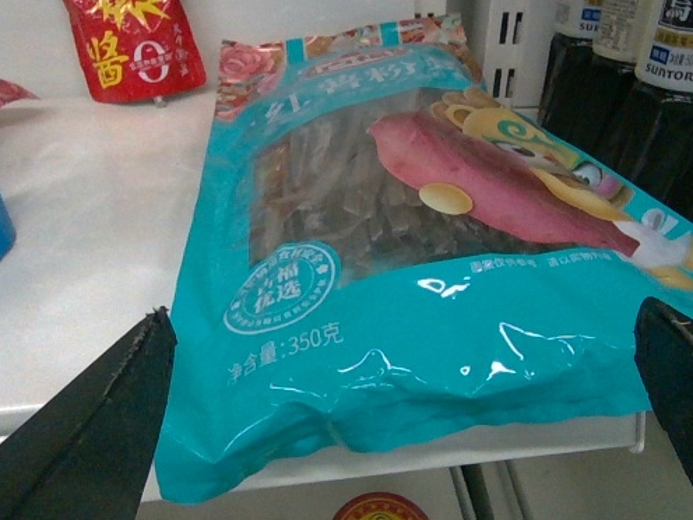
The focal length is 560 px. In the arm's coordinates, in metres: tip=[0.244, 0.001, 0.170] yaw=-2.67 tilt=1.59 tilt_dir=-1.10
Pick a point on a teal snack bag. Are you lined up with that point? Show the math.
Teal snack bag: at (451, 278)
Where the gripper would land if lowered vertically: below the image
Error right in the image ≈ 0.022 m
Error up in the image ≈ 0.064 m
Image right, in the arm's axes = (cos(yaw), sin(yaw)) = (cos(-2.67), sin(-2.67)) = (-0.891, -0.454)
Image up, in the arm's axes = (-sin(yaw), cos(yaw)) = (0.454, -0.891)
Move = error right × image right + error up × image up = 0.022 × (-0.891, -0.454) + 0.064 × (0.454, -0.891) = (0.009, -0.067) m
Goal = tip + move = (0.244, 0.001) + (0.009, -0.067) = (0.253, -0.066) m
Distance to move = √(0.009² + (-0.067)²) = 0.068 m
Lined up (within 0.02 m)? 0.068 ≥ 0.02, so no
